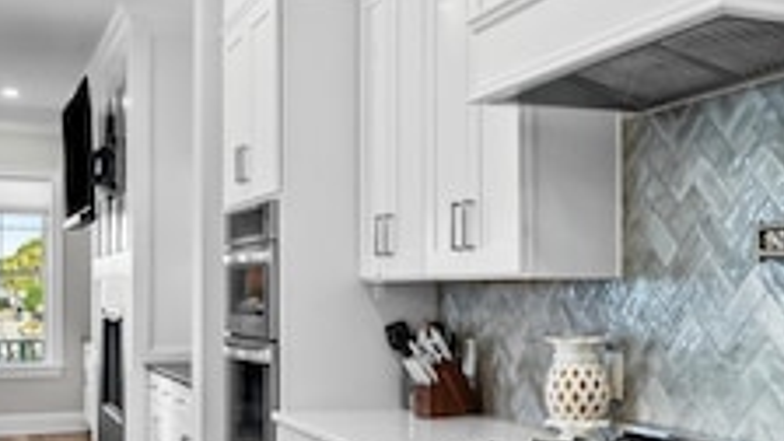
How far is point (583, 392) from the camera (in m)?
2.719
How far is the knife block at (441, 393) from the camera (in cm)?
336.3
